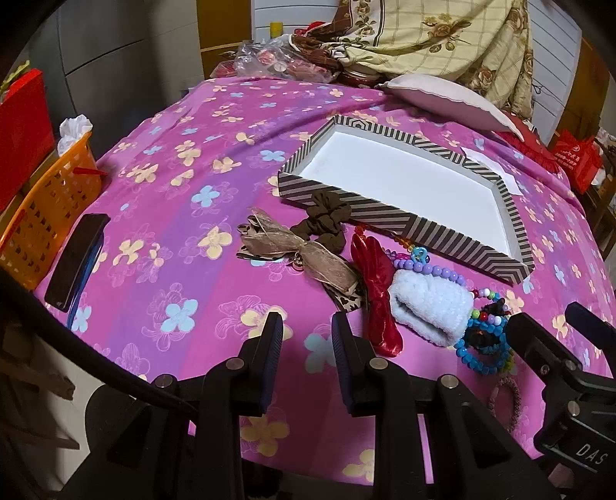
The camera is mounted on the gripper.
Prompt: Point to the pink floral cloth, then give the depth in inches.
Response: (x=173, y=215), 10.5 inches

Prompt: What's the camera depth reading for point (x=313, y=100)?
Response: 20.1 inches

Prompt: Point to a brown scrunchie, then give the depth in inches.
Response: (x=325, y=221), 8.9 inches

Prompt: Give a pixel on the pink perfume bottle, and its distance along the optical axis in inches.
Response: not in this picture

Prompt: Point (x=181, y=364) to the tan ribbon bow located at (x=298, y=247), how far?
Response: 6.0 inches

